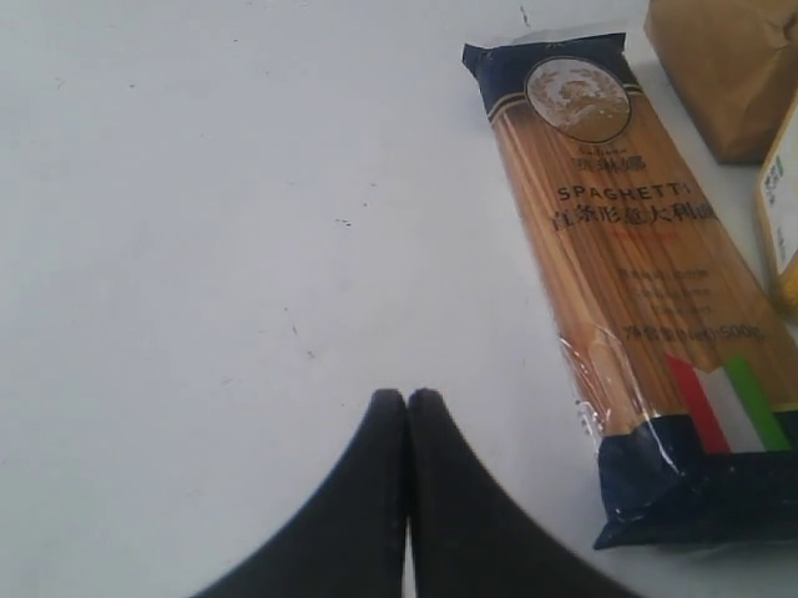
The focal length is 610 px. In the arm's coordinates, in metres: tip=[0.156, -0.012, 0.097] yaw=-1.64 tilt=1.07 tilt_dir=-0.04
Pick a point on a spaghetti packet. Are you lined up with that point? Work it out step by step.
Spaghetti packet: pixel (637, 299)
Where the gripper would land, going straight down: (419, 590)
Gap right in the picture ≈ 0.074 m
Gap up in the picture ≈ 0.070 m
Picture right, in the arm's axes = (cos(yaw), sin(yaw)) = (cos(-1.64), sin(-1.64)) = (-0.069, -0.998)
Picture up, in the arm's axes = (-sin(yaw), cos(yaw)) = (0.998, -0.069)
Move = gap right * picture right + gap up * picture up = 0.074 * (-0.069, -0.998) + 0.070 * (0.998, -0.069) = (0.065, -0.079) m
Goal = tip + move = (0.156, -0.012) + (0.065, -0.079) = (0.221, -0.091) m
Distance to move = sqrt(0.065^2 + (-0.079)^2) = 0.102 m
Lined up (within 0.02 m)? 0.102 >= 0.02, so no
